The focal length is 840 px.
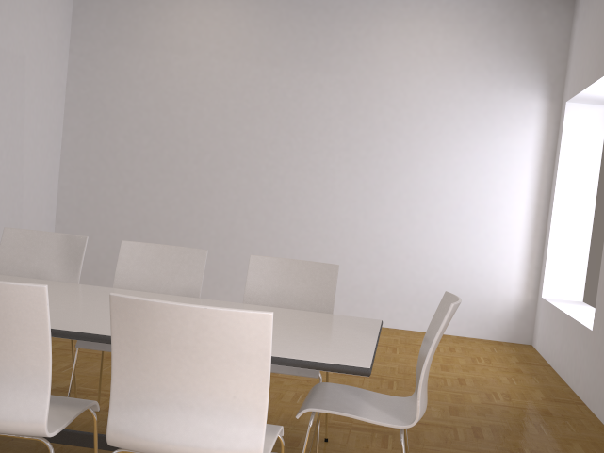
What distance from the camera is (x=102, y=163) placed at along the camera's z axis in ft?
29.7

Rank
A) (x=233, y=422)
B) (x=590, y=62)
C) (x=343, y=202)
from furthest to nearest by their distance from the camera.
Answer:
(x=343, y=202) > (x=590, y=62) > (x=233, y=422)

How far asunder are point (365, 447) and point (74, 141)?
5908mm

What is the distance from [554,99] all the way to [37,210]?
212 inches

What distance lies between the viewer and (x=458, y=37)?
8.54 meters

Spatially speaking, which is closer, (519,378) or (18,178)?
(519,378)

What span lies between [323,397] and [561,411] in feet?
9.59

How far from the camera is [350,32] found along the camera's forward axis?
8675 millimetres

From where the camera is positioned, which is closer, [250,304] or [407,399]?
[407,399]

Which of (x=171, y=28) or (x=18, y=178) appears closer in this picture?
(x=18, y=178)

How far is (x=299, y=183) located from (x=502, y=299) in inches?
95.4

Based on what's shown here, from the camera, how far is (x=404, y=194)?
864 cm

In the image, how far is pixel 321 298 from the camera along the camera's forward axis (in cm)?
430

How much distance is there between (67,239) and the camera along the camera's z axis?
454cm

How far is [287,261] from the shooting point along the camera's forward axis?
4.40 m

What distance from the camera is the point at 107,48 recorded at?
29.5 ft

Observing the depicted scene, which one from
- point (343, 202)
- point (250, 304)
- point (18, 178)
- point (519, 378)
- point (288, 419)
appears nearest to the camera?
point (250, 304)

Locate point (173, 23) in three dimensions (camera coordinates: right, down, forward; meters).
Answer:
(-1.35, -2.13, 8.91)

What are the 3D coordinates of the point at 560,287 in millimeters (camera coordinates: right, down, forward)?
(2562, 608, 8230)

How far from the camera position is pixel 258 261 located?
4.39 metres

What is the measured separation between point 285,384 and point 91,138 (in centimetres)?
456

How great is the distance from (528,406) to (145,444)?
151 inches

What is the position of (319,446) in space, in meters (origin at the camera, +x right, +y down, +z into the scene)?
(0.09, 1.13, 4.22)
